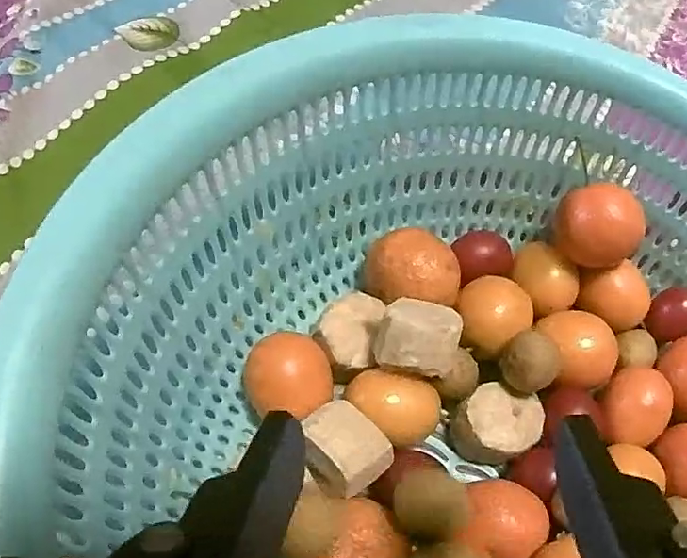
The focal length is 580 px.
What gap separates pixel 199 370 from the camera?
21.0 cm

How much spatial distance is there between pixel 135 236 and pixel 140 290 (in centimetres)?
1.8

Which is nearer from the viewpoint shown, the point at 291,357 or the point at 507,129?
the point at 291,357

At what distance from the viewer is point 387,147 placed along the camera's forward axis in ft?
0.754

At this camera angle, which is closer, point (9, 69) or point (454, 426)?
point (454, 426)

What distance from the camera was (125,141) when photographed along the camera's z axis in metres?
0.162

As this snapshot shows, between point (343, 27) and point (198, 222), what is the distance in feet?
0.291

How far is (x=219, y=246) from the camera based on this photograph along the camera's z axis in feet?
0.657

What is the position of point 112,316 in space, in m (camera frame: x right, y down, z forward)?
(-0.067, 0.010, 0.158)

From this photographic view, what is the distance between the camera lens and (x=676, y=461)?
8.12 inches

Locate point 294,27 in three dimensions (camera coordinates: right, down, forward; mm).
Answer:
(-36, -160, 347)

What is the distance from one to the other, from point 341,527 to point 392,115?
154 mm

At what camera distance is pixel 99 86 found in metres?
0.306

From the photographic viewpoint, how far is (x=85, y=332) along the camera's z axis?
0.146 metres

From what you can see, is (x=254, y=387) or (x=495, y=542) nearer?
(x=495, y=542)

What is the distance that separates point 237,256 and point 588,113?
160mm

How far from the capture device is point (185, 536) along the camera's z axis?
3.17 inches

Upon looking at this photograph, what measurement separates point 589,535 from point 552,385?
154 millimetres

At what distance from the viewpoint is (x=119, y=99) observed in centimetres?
30.2

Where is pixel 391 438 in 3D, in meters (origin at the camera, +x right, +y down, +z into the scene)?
(0.017, 0.060, 0.212)

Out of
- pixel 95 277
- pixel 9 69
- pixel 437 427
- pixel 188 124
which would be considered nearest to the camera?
pixel 95 277

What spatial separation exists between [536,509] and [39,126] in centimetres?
30.7

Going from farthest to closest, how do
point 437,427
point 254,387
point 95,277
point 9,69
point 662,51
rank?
1. point 662,51
2. point 9,69
3. point 437,427
4. point 254,387
5. point 95,277
